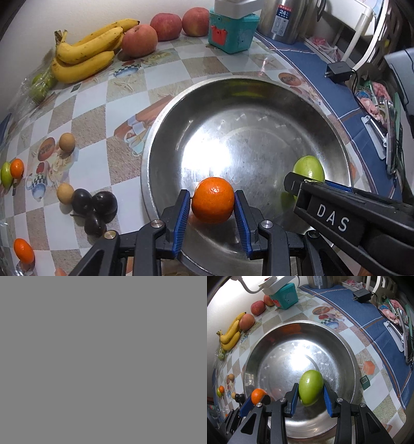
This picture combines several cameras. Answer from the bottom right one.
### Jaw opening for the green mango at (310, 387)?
34 mm

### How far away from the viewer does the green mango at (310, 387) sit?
101 mm

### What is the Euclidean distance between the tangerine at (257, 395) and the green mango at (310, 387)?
96 mm

